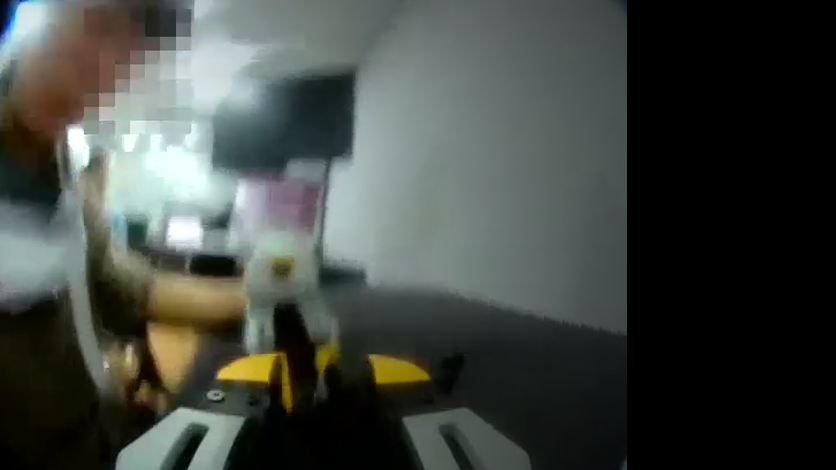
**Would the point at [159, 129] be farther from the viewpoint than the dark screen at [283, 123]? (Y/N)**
Y

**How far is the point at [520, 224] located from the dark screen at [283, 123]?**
I get 842 millimetres.

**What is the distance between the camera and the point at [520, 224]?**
Close to 470 millimetres.

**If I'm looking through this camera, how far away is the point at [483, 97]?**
Its depth is about 556 millimetres.

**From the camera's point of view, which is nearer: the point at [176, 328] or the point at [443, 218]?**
The point at [176, 328] is closer.

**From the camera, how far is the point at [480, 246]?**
The point at [480, 246] sits about 623 millimetres away.

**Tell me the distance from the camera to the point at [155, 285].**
That's 321 millimetres.

